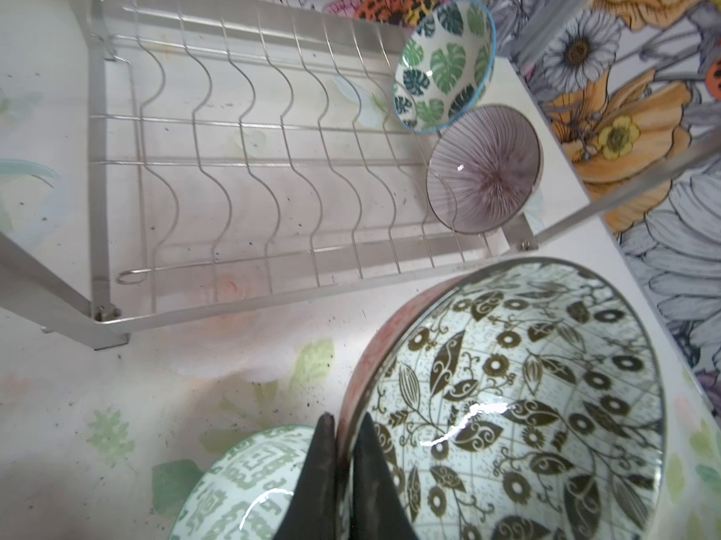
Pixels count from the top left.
depth to pixel column 456, row 497:
13.4 cm
depth reading for pixel column 83, row 369:
20.1 cm
camera-to-pixel column 427, row 432 distance:
13.5 cm
Distance (pixel column 13, row 116, pixel column 233, row 33):
20.1 cm
